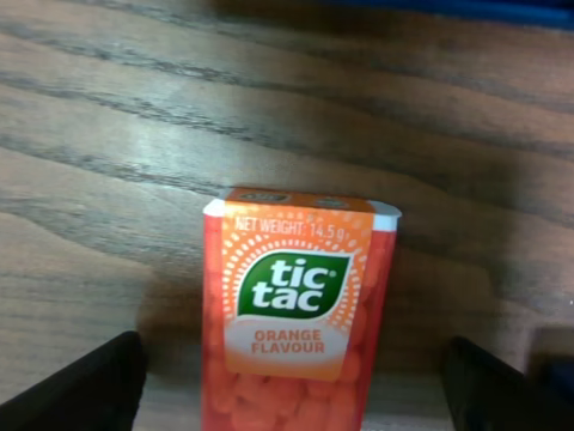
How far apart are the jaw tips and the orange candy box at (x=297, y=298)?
1.0 in.
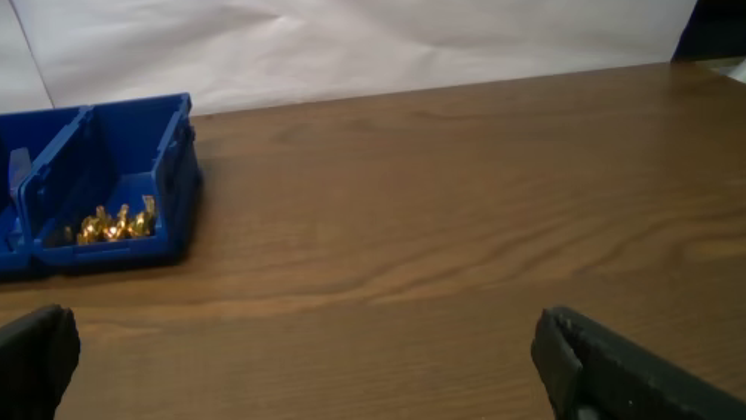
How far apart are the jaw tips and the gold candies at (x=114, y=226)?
13.5 in.
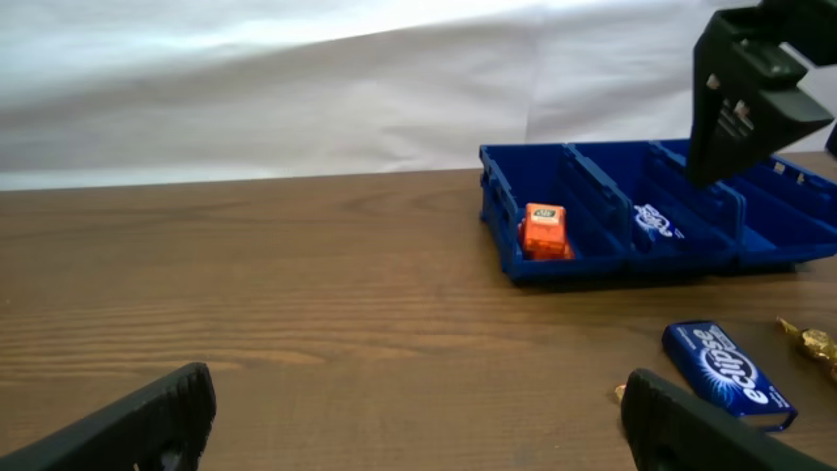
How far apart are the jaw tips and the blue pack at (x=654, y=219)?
16.5 in.
